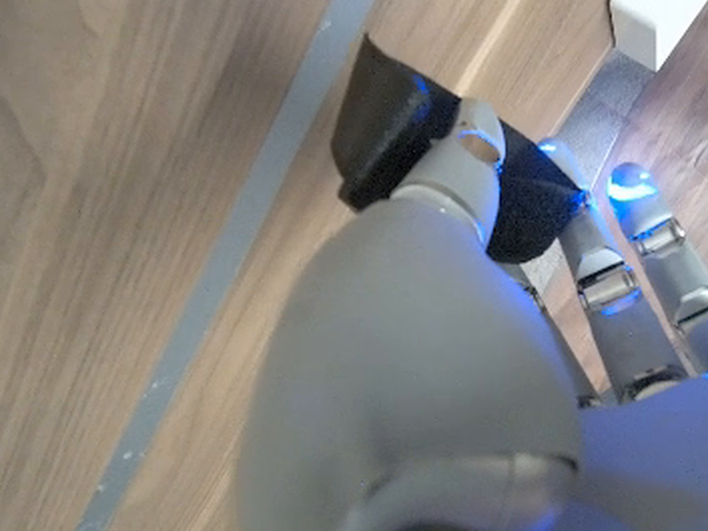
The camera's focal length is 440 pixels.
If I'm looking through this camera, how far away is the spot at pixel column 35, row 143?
Roughly 6.5 in.
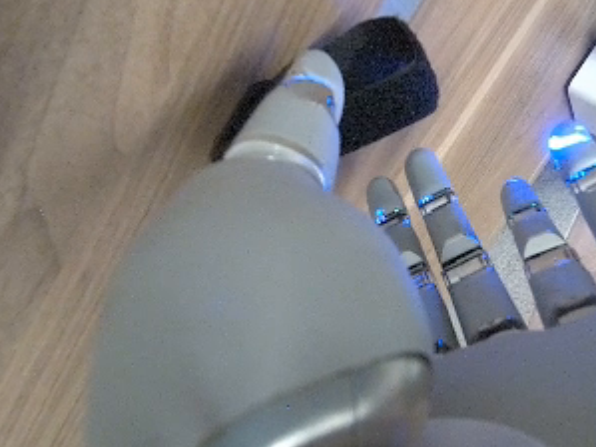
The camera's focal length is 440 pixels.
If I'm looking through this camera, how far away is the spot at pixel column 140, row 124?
Roughly 6.6 in.
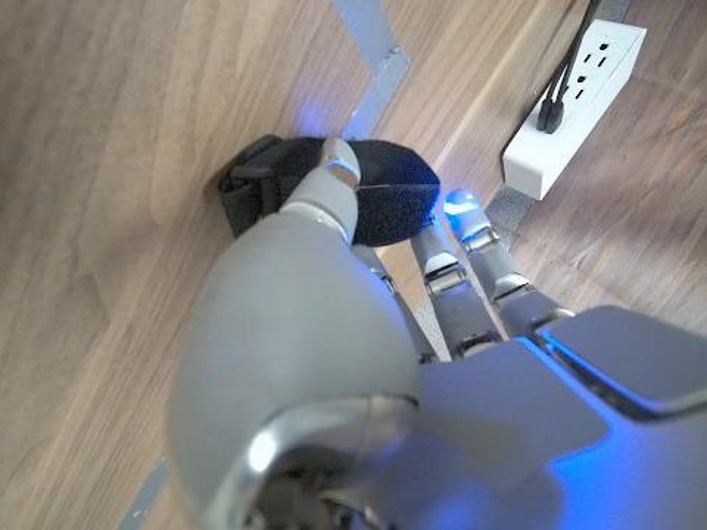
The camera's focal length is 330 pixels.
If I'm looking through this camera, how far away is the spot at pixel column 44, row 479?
Roughly 5.8 in.
